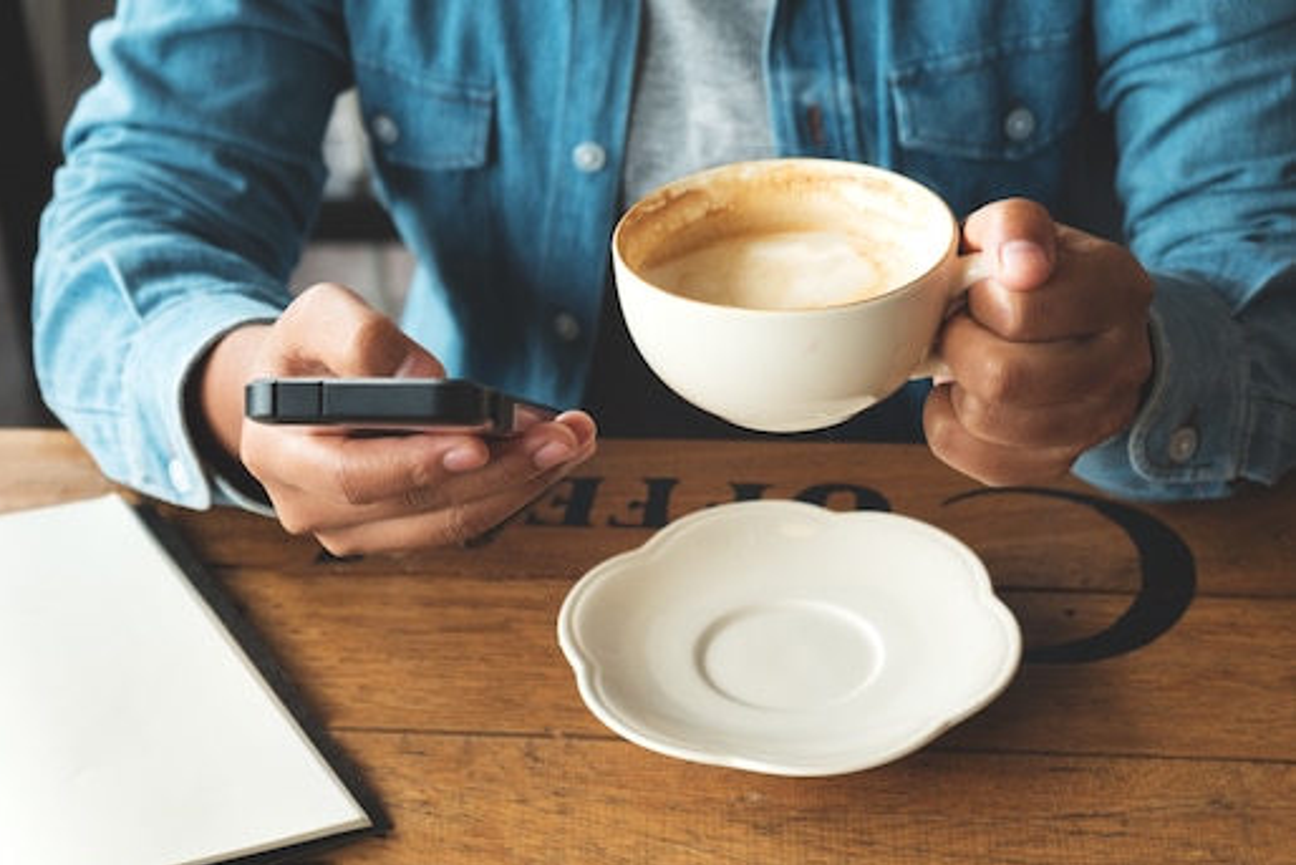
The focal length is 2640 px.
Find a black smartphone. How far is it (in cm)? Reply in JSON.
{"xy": [389, 404], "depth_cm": 86.1}
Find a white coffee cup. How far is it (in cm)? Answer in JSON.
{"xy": [790, 288], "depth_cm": 89.5}
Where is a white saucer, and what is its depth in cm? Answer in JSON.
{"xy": [790, 636], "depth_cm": 93.7}
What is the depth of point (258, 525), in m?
1.037
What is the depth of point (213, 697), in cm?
92.2
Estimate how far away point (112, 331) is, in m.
1.080
